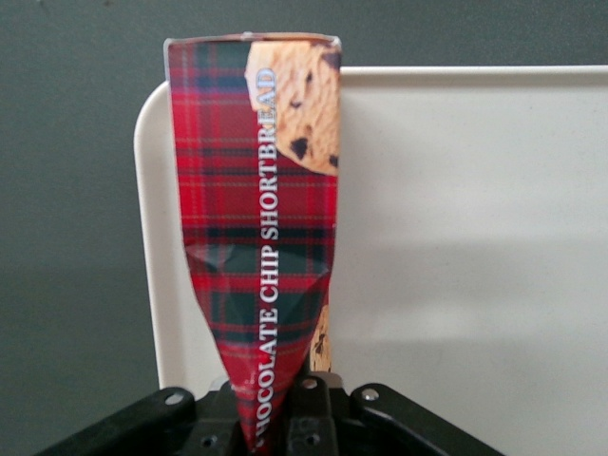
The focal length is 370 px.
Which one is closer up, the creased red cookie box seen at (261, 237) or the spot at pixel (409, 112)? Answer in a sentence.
The nearer to the camera, of the creased red cookie box seen at (261, 237) and the spot at pixel (409, 112), is the creased red cookie box seen at (261, 237).
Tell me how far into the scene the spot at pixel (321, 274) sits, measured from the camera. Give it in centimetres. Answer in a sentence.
Looking through the camera, the spot at pixel (321, 274) is about 9.4 cm away.
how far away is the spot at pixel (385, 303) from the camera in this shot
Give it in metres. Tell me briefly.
The depth of the spot at pixel (385, 303) is 0.190 m.
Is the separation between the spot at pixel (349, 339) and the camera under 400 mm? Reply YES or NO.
YES.
